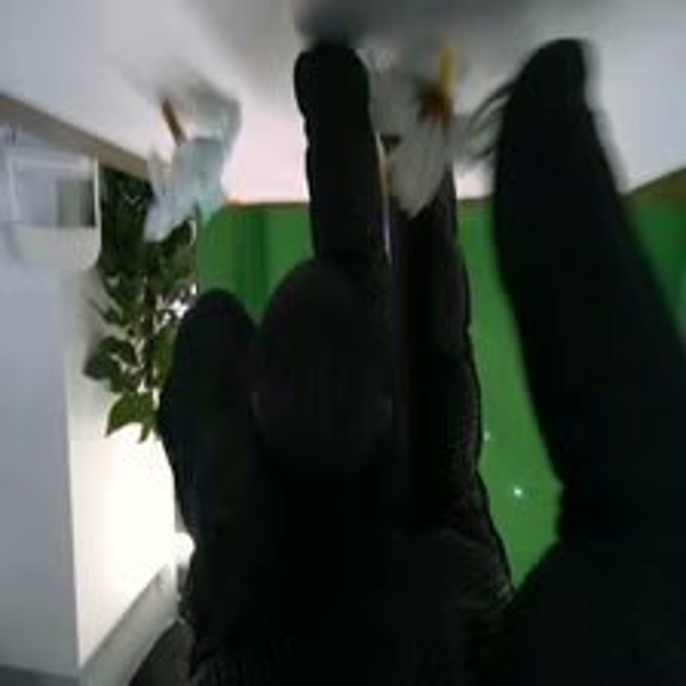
**Question:** So how far is the spot at [157, 497] from the spot at [93, 604] in feet?
**Answer:** 2.1ft

**Question:** Is the spot at [62, 234] or the spot at [93, 604] the nearer one?
**Answer:** the spot at [62, 234]

**Question:** How much distance separates the camera from the spot at [148, 522] in feet?
**Answer:** 9.3ft

**Question:** In this picture, how far from the camera is the spot at [157, 497] in feet?
**Answer:** 9.6ft

